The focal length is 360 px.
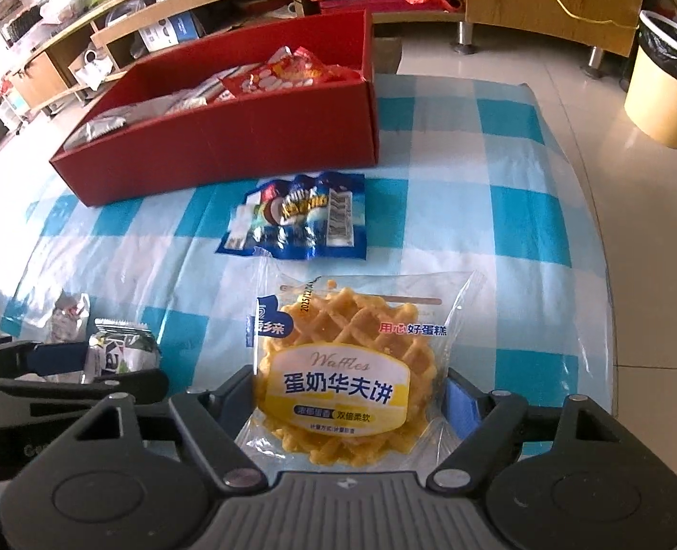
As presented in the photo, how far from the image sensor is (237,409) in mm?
109

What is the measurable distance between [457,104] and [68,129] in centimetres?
155.6

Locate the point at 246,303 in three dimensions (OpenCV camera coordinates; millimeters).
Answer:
(-55, 17, 209)

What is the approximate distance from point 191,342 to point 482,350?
6.60 inches

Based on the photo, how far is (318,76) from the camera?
241mm

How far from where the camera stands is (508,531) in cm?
3.8

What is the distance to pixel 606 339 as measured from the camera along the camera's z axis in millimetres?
171

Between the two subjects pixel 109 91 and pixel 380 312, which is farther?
pixel 109 91

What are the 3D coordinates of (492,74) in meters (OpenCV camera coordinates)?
(0.373, -0.498, 0.720)

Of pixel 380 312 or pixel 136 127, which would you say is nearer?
pixel 380 312

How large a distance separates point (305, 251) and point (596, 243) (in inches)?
7.99

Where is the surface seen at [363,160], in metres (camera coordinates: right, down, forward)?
(0.017, -0.079, 0.239)

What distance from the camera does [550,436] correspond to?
0.076 metres

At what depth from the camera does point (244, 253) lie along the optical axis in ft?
0.709

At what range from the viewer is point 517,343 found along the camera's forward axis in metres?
0.172

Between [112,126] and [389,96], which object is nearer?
[112,126]

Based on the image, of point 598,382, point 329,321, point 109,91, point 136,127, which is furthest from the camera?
point 109,91

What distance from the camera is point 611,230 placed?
0.478m

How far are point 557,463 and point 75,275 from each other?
0.337 meters

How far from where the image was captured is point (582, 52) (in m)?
0.752

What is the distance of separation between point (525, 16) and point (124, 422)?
0.929m

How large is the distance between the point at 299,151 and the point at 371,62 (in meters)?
0.079

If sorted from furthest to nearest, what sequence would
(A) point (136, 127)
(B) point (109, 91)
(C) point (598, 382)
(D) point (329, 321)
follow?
1. (B) point (109, 91)
2. (A) point (136, 127)
3. (C) point (598, 382)
4. (D) point (329, 321)
